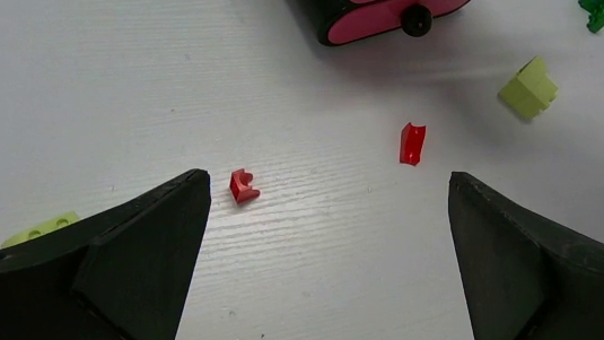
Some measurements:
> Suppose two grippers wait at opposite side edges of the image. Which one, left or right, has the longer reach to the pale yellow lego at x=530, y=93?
Left.
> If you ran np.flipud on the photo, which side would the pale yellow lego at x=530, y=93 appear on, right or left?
Right.
